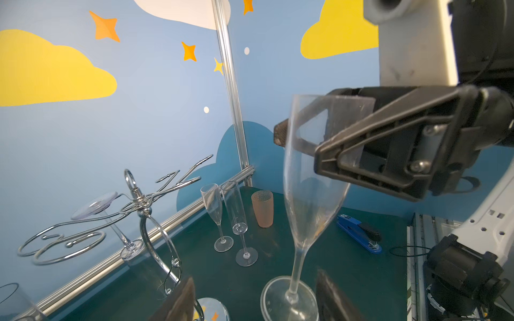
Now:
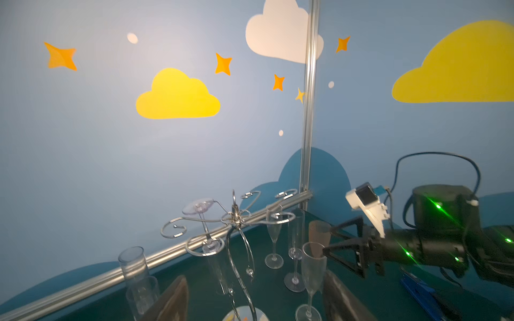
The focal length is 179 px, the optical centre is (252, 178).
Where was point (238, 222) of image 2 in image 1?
[143, 208]
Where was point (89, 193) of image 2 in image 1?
out of view
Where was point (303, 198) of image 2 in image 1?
[245, 174]
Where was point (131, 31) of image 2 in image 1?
out of view
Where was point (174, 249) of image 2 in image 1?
[96, 271]
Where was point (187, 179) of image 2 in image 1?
[91, 182]
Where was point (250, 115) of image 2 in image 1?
[163, 92]
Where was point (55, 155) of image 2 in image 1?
out of view
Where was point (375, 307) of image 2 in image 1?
[320, 252]
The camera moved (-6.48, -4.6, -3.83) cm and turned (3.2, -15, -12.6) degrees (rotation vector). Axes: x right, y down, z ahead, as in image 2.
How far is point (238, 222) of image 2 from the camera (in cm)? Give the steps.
Match in image 1: (143, 208)
Lens distortion: small
Corrected for the turn = (143, 208) rotated by (-3.2, 15, 12.6) degrees = (194, 197)
Disparity in x = 194 - 238 = -44 px
Pixels from centre = 194 - 252 = -58 px
Depth = (focal length · move right - pixels from centre · move ahead) / disparity = (179 · (-6.48) - (-58) · (-3.83)) / (-44) = (-1159.92 - 222.14) / (-44) = -1382.06 / (-44) = 31.4 cm
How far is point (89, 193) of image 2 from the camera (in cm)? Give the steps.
Match in image 1: out of view, so can't triangulate
Depth ≈ 48.1 cm
